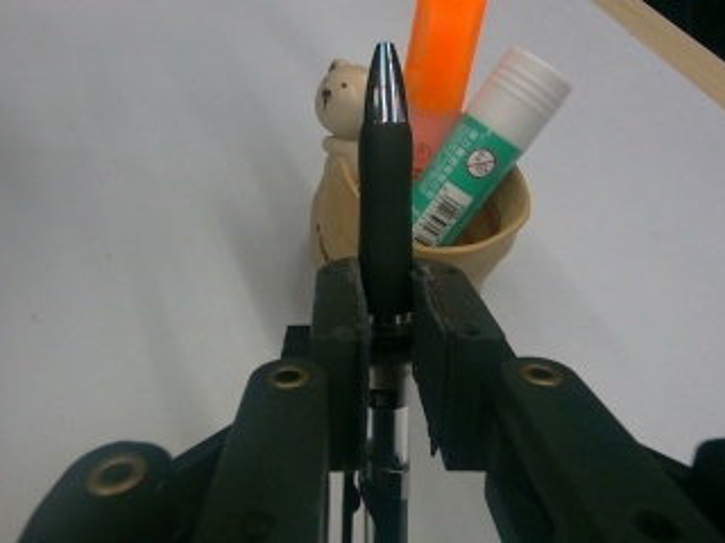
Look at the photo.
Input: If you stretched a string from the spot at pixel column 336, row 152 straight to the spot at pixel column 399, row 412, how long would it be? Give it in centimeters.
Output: 10.5 cm
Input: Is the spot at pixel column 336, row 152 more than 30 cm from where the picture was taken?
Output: no
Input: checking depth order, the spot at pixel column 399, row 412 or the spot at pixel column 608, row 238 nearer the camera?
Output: the spot at pixel column 399, row 412
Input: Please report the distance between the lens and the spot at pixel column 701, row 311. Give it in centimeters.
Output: 25.7 cm
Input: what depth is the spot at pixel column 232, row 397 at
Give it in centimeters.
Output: 19.8 cm
